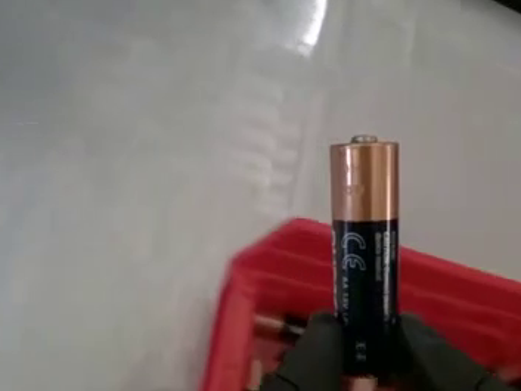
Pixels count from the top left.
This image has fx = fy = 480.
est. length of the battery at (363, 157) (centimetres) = 4.9
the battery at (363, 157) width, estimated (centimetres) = 1.3
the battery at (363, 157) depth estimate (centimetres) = 9.4
